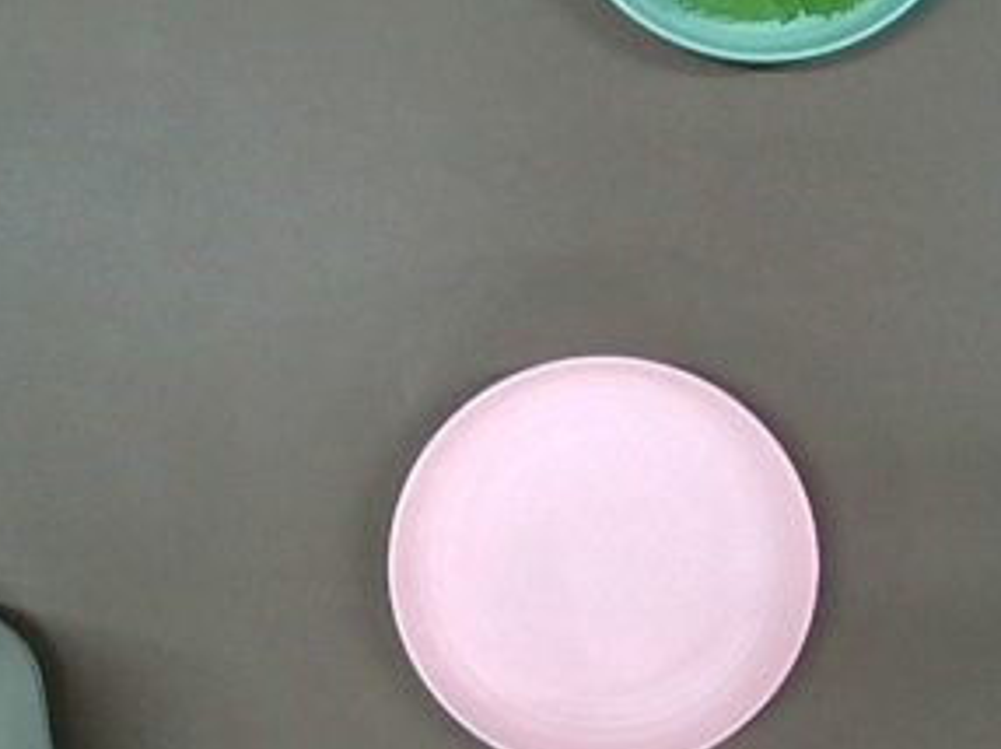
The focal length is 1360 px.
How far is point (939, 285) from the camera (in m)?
0.642
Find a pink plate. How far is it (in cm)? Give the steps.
Pixel: (607, 561)
Endpoints: (390, 567), (817, 567)
Apparent size = 817 - 390 = 427 px
Actual size ~ 20.3 cm
Depth = focal length * actual size / apparent size = 1360 * 20.3 / 427 = 64.7 cm
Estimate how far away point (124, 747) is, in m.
0.668
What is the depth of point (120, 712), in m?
0.666
